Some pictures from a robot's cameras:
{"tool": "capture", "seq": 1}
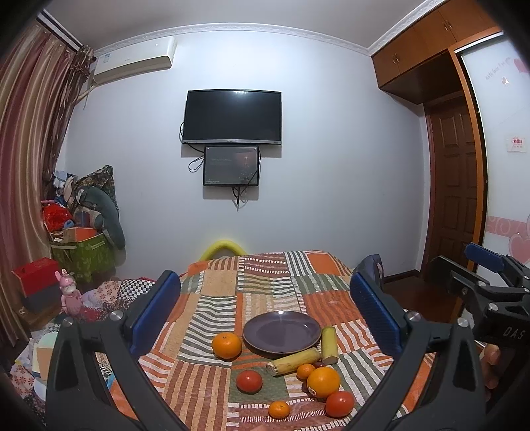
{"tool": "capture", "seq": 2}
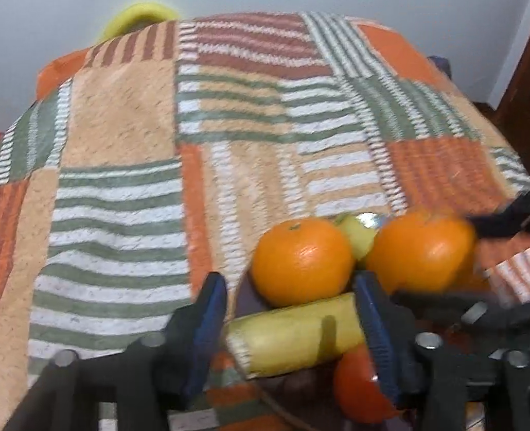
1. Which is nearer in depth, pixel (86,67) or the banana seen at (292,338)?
The banana seen at (292,338)
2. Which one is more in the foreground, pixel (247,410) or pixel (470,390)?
Pixel (470,390)
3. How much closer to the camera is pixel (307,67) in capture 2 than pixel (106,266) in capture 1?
826 millimeters
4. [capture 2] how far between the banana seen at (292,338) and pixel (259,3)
About 1162 millimeters
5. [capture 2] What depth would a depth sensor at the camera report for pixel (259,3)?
About 965 millimeters
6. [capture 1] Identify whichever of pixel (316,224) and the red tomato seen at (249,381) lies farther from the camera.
Pixel (316,224)
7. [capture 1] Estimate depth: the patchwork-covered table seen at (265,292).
About 658 millimeters
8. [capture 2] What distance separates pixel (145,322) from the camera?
About 204 millimeters
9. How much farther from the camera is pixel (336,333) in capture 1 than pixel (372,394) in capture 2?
301 millimeters
